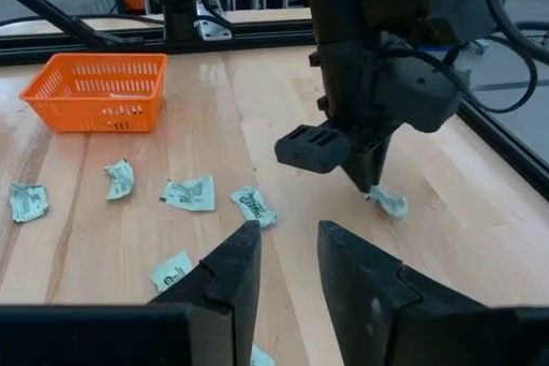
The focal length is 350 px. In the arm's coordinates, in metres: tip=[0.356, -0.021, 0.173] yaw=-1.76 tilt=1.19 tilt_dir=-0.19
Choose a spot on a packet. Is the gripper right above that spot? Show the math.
Packet: pixel (388, 203)
Spot straight below the gripper: below the image
Gap right in the image ≈ 0.126 m
Gap up in the image ≈ 0.177 m
Image right, in the arm's axes = (cos(yaw), sin(yaw)) = (cos(-1.76), sin(-1.76)) = (-0.188, -0.982)
Image up, in the arm's axes = (-sin(yaw), cos(yaw)) = (0.982, -0.188)
Move = gap right · image right + gap up · image up = 0.126 · (-0.188, -0.982) + 0.177 · (0.982, -0.188) = (0.150, -0.157) m
Goal = tip + move = (0.356, -0.021) + (0.150, -0.157) = (0.506, -0.178) m
Distance to move = √(0.150² + (-0.157)²) = 0.217 m
Lined up (within 0.02 m)? 0.217 ≥ 0.02, so no
